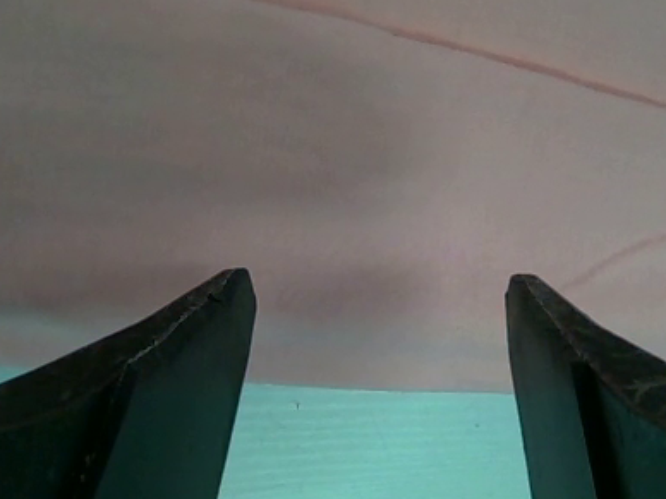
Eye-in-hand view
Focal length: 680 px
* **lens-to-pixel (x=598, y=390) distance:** 8.1 centimeters
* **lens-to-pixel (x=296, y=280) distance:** 19.2 centimeters
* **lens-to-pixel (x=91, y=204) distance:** 16.9 centimeters
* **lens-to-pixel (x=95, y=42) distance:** 15.1 centimeters
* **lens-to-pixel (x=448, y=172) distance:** 18.6 centimeters
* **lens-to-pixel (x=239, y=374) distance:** 14.5 centimeters
